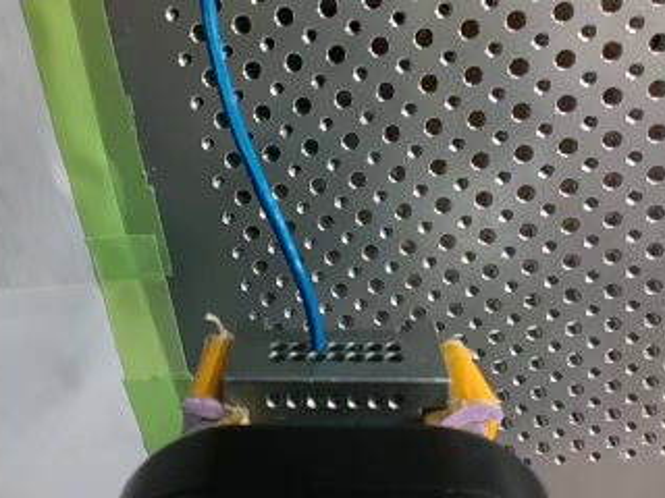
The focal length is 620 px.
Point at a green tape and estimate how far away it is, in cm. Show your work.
Position in the image: (109, 208)
Edge pixels: (84, 226), (155, 207)
Span in the image = √((155 − 84)² + (226 − 207)²) = 73 px
Physical span ≈ 3.9 cm
Depth = focal length × physical span / span in the image = 620 × 3.9 / 73 = 33.1 cm
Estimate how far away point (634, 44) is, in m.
0.271
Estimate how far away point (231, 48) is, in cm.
28.8
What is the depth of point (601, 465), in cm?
36.7
